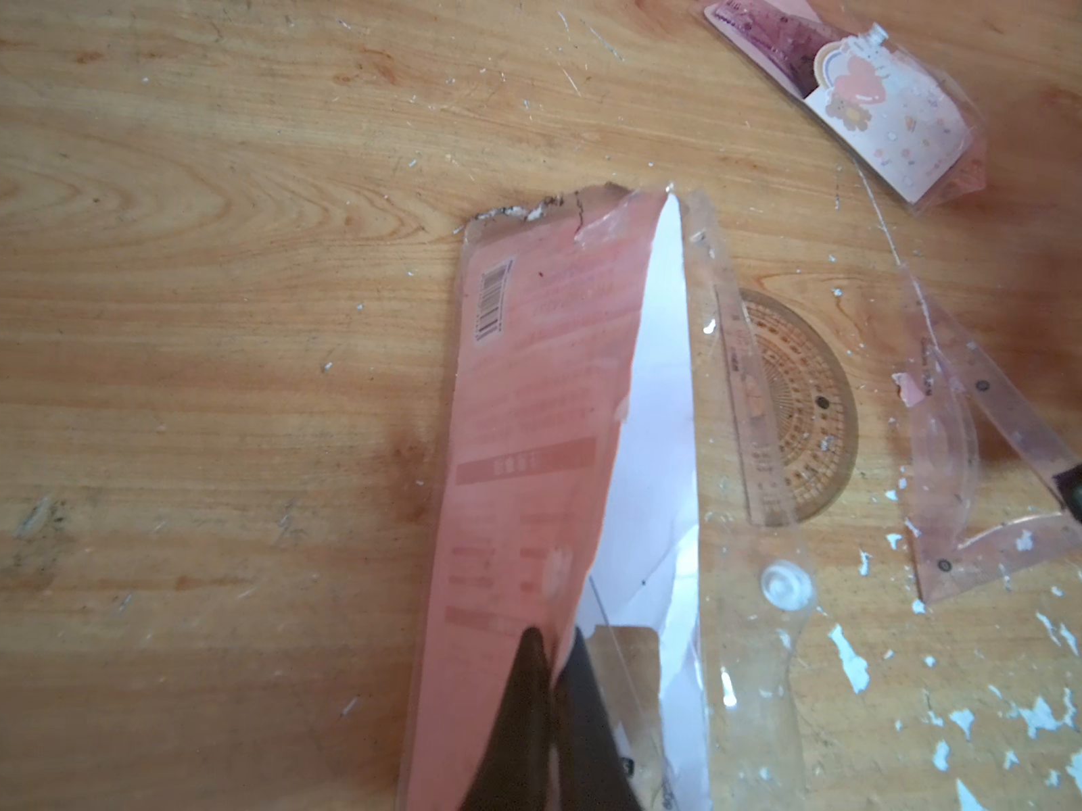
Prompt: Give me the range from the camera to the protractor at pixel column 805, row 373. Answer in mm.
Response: 198 mm

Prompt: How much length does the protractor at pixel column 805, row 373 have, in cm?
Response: 8.1 cm

